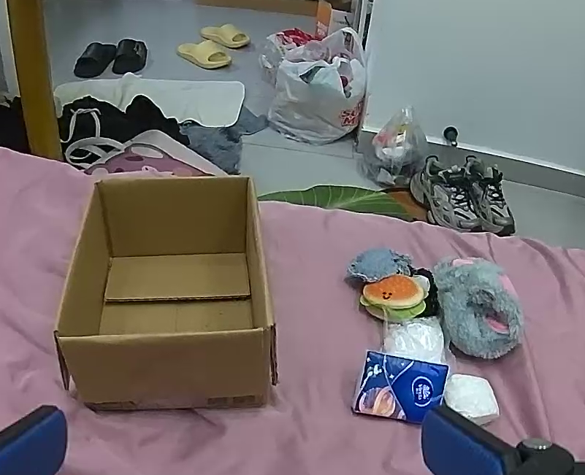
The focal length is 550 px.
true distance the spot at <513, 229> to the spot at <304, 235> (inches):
36.8
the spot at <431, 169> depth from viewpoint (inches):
54.9
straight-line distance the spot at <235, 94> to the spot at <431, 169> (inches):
28.2
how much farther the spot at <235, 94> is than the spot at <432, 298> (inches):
48.5
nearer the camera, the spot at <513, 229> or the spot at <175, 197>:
spot at <175, 197>
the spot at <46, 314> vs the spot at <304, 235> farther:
spot at <304, 235>
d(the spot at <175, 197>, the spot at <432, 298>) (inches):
10.5
